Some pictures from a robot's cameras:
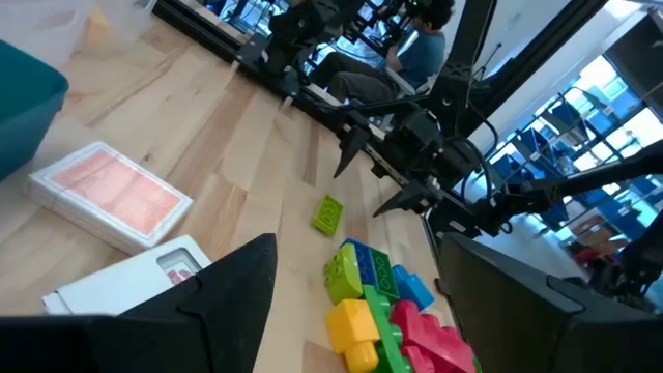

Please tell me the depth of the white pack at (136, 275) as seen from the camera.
~0.219 m.

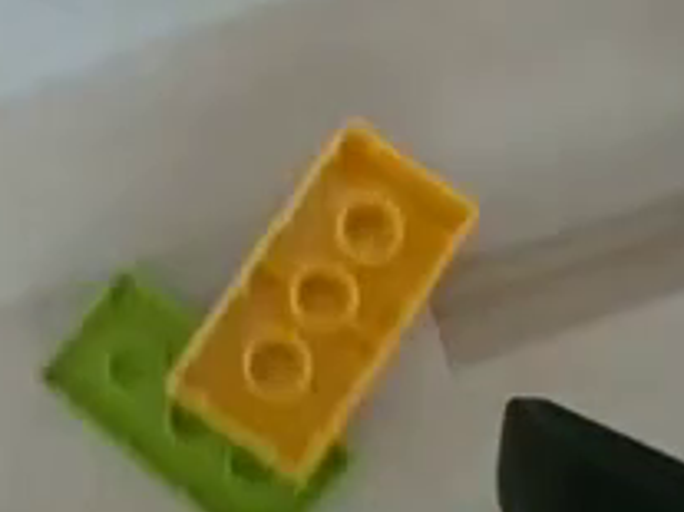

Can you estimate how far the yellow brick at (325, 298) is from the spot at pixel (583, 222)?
~0.064 m.

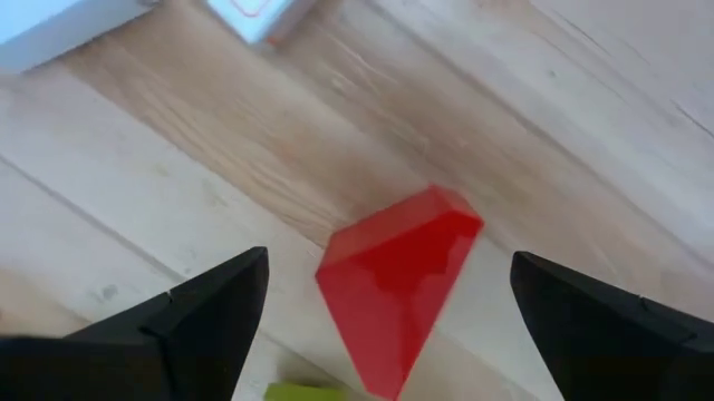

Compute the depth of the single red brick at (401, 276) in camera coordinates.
~0.099 m.

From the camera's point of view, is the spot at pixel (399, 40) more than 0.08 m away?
Yes.

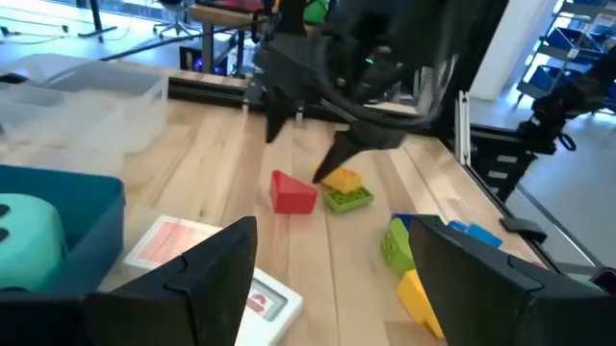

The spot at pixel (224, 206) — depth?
~0.375 m.

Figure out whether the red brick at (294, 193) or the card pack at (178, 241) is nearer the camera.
The card pack.

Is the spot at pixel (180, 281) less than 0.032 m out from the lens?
No.

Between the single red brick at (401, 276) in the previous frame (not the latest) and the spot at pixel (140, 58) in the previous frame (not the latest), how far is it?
~0.114 m.

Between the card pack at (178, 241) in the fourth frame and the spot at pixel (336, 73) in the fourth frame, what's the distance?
~0.211 m.

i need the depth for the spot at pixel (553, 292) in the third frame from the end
~0.242 m.

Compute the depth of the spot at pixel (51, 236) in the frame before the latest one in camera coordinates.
~0.144 m.

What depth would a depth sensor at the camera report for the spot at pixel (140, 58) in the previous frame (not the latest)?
~0.124 m.

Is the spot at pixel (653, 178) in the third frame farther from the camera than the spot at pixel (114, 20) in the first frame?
No.

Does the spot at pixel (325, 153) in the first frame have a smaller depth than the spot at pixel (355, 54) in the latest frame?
No.

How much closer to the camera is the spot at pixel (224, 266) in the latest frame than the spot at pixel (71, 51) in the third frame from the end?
0.154 m.

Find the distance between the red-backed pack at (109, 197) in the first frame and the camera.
~0.246 m.

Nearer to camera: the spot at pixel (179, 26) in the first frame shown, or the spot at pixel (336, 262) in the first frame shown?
The spot at pixel (336, 262) in the first frame shown.

